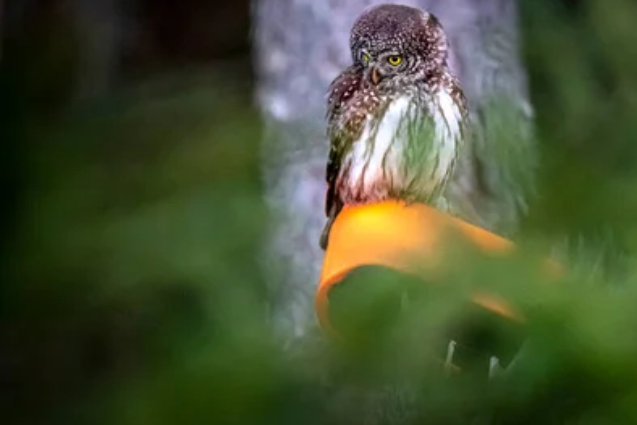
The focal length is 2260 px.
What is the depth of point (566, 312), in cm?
125.9
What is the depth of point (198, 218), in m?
1.825
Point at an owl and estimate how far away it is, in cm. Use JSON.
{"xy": [392, 113], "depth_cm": 159.3}
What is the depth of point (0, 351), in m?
1.499
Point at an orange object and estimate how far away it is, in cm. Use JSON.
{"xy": [401, 246], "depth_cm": 135.0}
